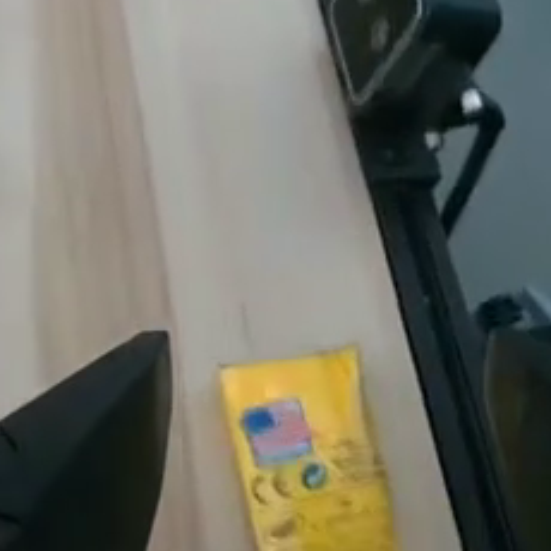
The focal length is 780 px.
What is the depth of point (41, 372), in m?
0.18
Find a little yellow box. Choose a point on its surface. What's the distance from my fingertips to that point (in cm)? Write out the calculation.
Where the fingertips would meet: at (337, 358), depth ≈ 11.0 cm
Little yellow box: at (317, 497), depth ≈ 16.6 cm
Ahead = object depth - fingertip depth = 16.6 - 11.0 = 5.6 cm
Right of the fingertips ≈ 0.1 cm
Down from the fingertips ≈ 4.0 cm
Total distance = sqrt(ahead^2 + right^2 + down^2) = sqrt(5.6^2 + 0.1^2 + 4.0^2) = 6.9 cm
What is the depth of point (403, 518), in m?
0.19
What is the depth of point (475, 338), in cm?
21.7
